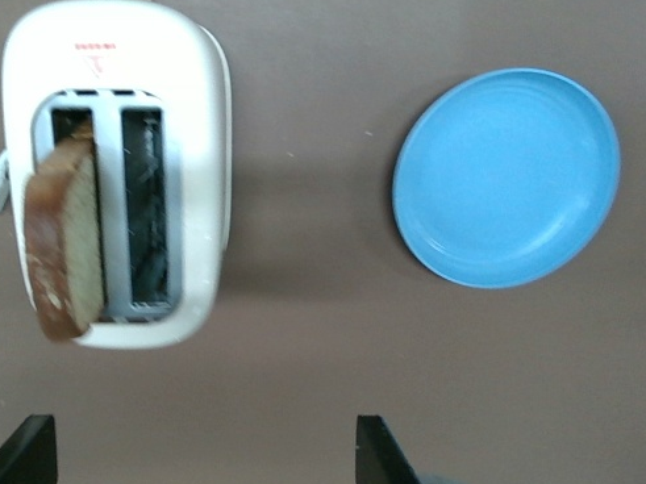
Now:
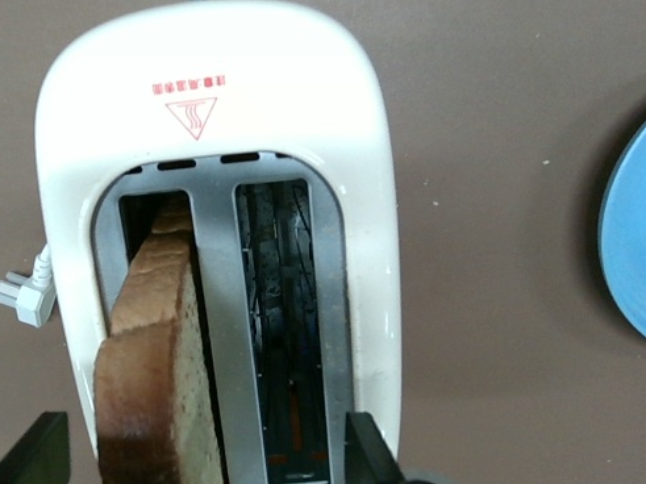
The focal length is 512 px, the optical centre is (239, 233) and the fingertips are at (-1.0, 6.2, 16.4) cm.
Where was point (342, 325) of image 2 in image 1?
[178, 197]
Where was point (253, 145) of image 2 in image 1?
[131, 85]
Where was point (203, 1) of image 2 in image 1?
out of view
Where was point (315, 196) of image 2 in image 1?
[165, 120]
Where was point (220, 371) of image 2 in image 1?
[105, 223]
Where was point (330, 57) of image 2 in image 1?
[179, 39]
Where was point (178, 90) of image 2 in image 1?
[89, 48]
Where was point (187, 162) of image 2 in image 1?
[92, 91]
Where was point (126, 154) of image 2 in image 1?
[57, 83]
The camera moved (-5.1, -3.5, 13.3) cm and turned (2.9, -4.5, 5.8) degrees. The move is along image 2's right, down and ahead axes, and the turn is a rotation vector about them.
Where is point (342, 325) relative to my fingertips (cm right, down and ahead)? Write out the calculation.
Same point in image 1: (178, 197)
Lens distortion: small
With the camera's turn undone = (178, 197) rotated by (-2.9, 4.5, -5.8) degrees = (217, 227)
Disparity in x = 217 - 342 = -125 px
Pixels from centre = 217 - 239 = -22 px
Depth = (focal length · move right - pixels from centre · move ahead) / disparity = (512 · (-5.1) - (-22) · 13.3) / (-125) = (-2611.2 - (-292.6)) / (-125) = -2318.6 / (-125) = 18.5 cm
Right of the camera = (x - centre x) · depth / focal length = (342 - 239) · 18.5 / 512 = 3.7 cm
Down from the camera = (y - centre y) · depth / focal length = (325 - 233) · 18.5 / 512 = 3.3 cm
Offset = (right, down, depth) - fingertips = (3.7, 3.3, 18.5) - (-1.0, 6.2, 16.4) = (4.7, -2.9, 2.1) cm
Is that point where the fingertips would close? no
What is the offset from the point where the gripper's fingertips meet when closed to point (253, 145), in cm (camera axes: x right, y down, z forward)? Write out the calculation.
Same point in image 1: (131, 85)
Lens distortion: small
With the camera's turn undone = (131, 85) rotated by (-2.9, 4.5, -5.8) degrees = (161, 124)
Disparity in x = 161 - 253 = -92 px
Pixels from centre = 161 - 239 = -78 px
Depth = (focal length · move right - pixels from centre · move ahead) / disparity = (512 · (-5.1) - (-78) · 13.3) / (-92) = (-2611.2 - (-1037.4)) / (-92) = -1573.8 / (-92) = 17.1 cm
Right of the camera = (x - centre x) · depth / focal length = (253 - 239) · 17.1 / 512 = 0.5 cm
Down from the camera = (y - centre y) · depth / focal length = (145 - 233) · 17.1 / 512 = -2.9 cm
Offset = (right, down, depth) - fingertips = (0.5, -2.9, 17.1) - (-1.0, 6.2, 16.4) = (1.5, -9.1, 0.7) cm
Is that point where the fingertips would close? no
